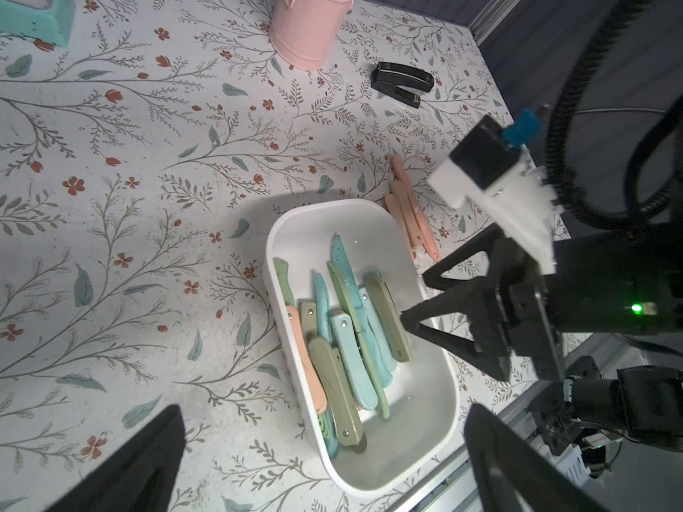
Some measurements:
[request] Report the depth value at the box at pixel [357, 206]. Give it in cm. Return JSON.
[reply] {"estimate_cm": 32.0}
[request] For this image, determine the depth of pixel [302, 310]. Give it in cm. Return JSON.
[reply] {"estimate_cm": 30.3}
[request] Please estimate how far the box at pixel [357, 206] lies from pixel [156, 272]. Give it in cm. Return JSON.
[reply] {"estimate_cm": 21.1}
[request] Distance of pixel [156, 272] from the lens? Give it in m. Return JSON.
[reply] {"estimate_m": 0.261}
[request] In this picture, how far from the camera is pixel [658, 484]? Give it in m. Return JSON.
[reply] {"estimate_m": 0.527}
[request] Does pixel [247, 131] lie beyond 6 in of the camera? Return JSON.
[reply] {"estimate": true}
